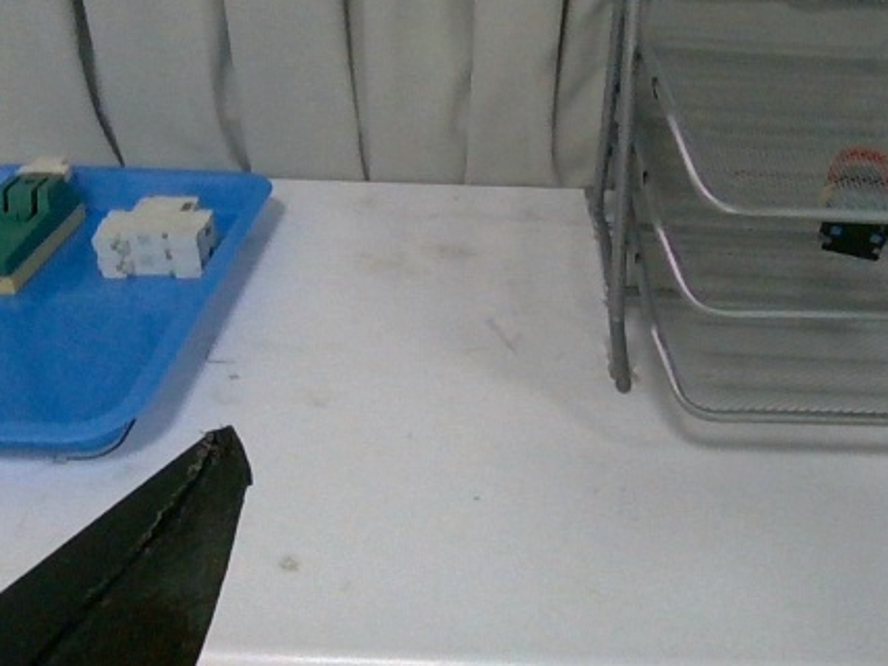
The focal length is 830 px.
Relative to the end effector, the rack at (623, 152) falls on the right.
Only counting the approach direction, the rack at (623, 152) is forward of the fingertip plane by 16.3 in.
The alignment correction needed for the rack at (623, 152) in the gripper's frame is 2.9 in right and 5.2 in down.
